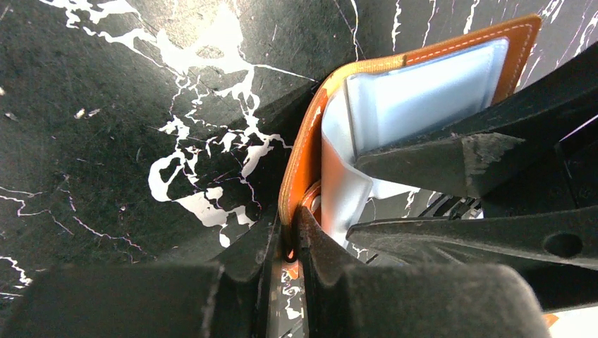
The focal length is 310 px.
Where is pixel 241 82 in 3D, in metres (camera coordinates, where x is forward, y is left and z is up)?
(0.113, 0.019, 0.033)

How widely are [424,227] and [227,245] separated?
0.094 metres

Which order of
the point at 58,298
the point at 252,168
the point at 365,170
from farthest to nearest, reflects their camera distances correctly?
the point at 365,170 > the point at 252,168 > the point at 58,298

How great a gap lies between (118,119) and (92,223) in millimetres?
41

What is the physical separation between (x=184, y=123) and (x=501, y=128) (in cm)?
12.9

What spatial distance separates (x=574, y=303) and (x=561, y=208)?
3.7 centimetres

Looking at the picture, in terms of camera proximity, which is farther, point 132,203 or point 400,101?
point 400,101

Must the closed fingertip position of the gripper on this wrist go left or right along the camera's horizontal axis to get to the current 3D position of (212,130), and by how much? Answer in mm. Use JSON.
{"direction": "left", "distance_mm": 29}

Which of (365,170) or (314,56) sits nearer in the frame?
(314,56)

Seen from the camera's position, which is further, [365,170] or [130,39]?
[365,170]

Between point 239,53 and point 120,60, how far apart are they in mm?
38

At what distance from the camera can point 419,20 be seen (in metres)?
0.152

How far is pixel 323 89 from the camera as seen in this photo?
0.428ft

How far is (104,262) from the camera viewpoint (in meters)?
0.119

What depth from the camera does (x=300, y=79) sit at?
128 mm

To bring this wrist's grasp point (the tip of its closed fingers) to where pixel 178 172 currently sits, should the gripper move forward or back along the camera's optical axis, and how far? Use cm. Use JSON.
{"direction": "back", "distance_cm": 3.2}

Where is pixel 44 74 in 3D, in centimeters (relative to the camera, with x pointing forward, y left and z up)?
(7.8, 6.5, 2.5)

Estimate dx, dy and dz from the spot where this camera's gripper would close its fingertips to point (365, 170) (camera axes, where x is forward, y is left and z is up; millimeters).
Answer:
(13, -41, 18)

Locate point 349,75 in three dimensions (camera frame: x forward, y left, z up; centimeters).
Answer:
(13.9, -2.6, 4.4)

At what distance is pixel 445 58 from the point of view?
0.429ft

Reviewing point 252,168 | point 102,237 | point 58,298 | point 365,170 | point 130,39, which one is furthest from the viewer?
point 365,170

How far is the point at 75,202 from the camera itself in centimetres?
10.0

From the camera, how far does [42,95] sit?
8.0 centimetres

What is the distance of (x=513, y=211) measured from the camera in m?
0.141

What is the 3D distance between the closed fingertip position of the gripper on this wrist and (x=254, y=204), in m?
0.018

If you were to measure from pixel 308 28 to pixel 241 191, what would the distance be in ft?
0.249

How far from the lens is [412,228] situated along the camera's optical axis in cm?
12.8
